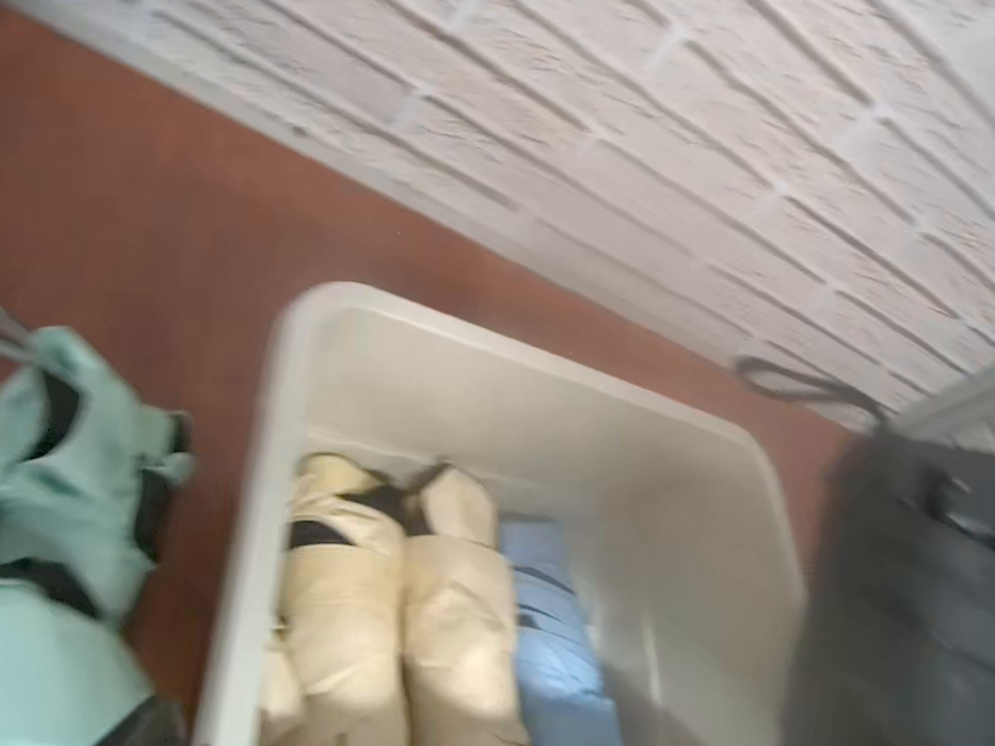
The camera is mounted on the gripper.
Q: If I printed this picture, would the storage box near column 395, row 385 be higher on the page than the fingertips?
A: yes
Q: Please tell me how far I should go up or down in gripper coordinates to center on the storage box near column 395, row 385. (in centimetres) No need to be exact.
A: down 8
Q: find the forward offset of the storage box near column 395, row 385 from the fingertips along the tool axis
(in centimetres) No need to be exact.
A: 21
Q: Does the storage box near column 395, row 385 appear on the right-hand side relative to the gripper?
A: no
